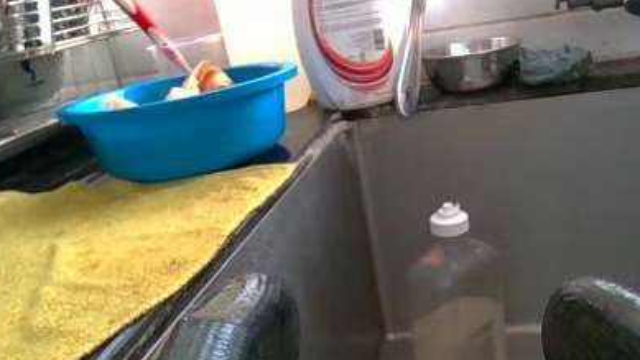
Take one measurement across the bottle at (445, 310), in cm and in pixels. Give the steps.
True size: about 7.4 cm
Endpoints: (409, 314), (504, 306)
Size in pixels = sqrt((504 - 409)^2 + (314 - 306)^2) = 95 px
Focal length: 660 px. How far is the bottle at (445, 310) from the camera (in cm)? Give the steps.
Depth = focal length * true size / size in pixels = 660 * 7.4 / 95 = 51.4 cm
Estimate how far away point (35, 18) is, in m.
0.469
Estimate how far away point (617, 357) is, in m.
0.080
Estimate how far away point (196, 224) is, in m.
0.347
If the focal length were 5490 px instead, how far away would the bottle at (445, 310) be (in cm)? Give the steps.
Depth = focal length * true size / size in pixels = 5490 * 7.4 / 95 = 427.6 cm
